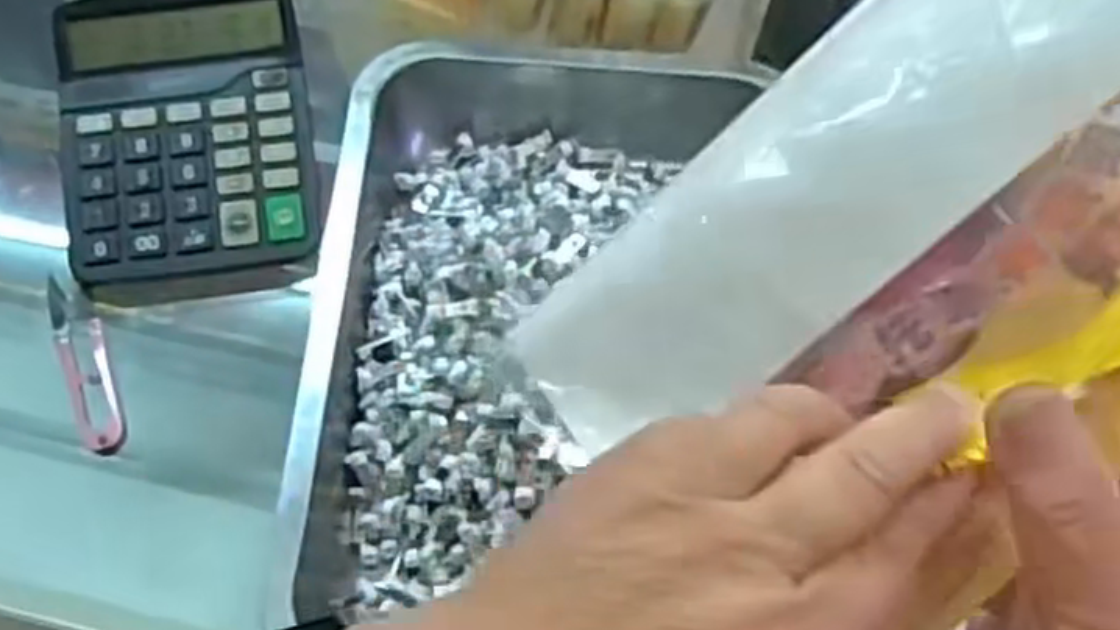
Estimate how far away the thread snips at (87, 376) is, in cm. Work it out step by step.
Edges: (63, 273), (109, 457)
Actual span ≈ 8.5 cm
Apparent span = √((109 - 63)² + (457 - 273)²) = 190 px
Focal length ≈ 1100 px
Distance = focal length · actual span / apparent span = 1100 · 8.5 / 190 = 49.2 cm
